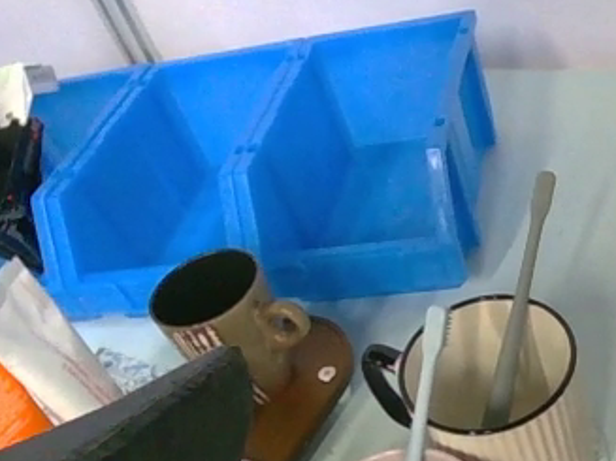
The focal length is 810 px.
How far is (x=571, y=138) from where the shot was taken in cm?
65.9

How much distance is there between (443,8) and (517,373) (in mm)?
526

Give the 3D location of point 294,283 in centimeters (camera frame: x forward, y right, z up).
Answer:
(59.4, -0.7, -3.8)

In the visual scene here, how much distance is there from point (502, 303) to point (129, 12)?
32.28 inches

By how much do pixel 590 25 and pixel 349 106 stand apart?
0.249m

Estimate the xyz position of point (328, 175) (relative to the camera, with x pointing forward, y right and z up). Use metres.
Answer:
(0.702, 0.021, 0.046)

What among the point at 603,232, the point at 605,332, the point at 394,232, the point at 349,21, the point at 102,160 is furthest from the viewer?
the point at 349,21

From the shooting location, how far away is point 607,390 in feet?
1.483

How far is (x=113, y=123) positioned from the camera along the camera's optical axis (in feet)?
2.345

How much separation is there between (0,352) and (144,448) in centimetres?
31.7

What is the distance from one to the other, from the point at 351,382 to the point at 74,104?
442mm

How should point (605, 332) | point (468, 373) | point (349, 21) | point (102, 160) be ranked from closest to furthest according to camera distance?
point (468, 373)
point (605, 332)
point (102, 160)
point (349, 21)

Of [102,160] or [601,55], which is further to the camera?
[601,55]

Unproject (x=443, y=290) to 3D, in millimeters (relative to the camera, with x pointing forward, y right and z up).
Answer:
(572, 97, -43)

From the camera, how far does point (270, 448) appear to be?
19.16 inches

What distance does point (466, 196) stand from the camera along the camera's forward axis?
22.21 inches

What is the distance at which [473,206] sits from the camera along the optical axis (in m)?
0.620

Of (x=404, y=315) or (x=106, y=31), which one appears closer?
(x=404, y=315)

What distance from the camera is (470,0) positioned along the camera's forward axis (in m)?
0.817

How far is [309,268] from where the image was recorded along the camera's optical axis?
58.0 cm

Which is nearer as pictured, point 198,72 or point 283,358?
point 283,358

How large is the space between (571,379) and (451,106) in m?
0.264

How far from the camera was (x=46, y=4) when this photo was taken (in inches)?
41.12
